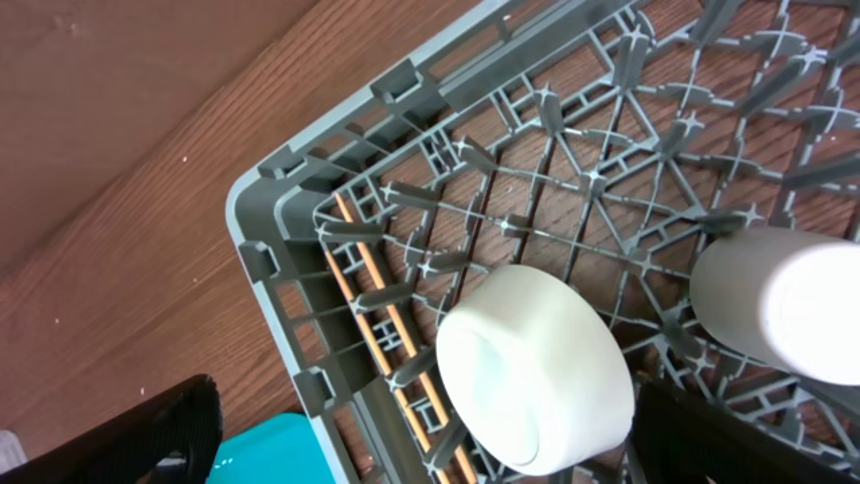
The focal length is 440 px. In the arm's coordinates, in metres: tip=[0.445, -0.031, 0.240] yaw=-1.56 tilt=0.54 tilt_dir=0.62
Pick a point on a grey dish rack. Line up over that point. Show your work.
Grey dish rack: pixel (390, 135)
Going straight down, the gripper lands at: (511, 311)
Gap right in the image ≈ -0.100 m
Gap up in the image ≈ 0.114 m
Image right, in the arm's axes = (cos(yaw), sin(yaw)) = (cos(-1.56), sin(-1.56)) = (0.011, -1.000)
Image up, in the arm's axes = (-sin(yaw), cos(yaw)) = (1.000, 0.011)
Move = gap right × image right + gap up × image up = -0.100 × (0.011, -1.000) + 0.114 × (1.000, 0.011) = (0.113, 0.101) m
Goal = tip + move = (0.445, -0.031) + (0.113, 0.101) = (0.558, 0.070) m
Length of the move = √(0.113² + 0.101²) = 0.152 m
Lined up before the move (within 0.02 m)? 0.152 ≥ 0.02, so no
